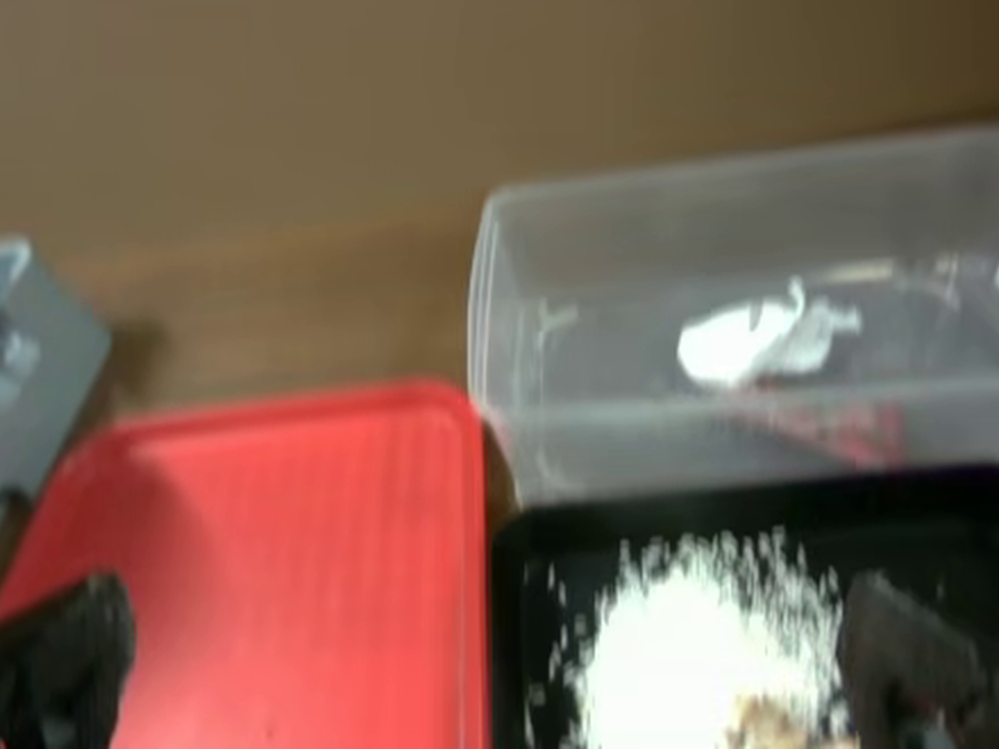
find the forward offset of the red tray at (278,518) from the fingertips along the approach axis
29.5 cm in the pointing direction.

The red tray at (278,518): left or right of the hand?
I'd say left.

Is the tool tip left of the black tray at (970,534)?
yes

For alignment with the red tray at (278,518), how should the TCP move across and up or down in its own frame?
To line the gripper up with the red tray at (278,518) in its own frame, it should move 13.0 cm to the left and 21.8 cm down.

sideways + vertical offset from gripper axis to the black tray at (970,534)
Move 24.3 cm to the right and 17.1 cm down.

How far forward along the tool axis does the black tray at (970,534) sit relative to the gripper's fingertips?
Something like 22.4 cm.

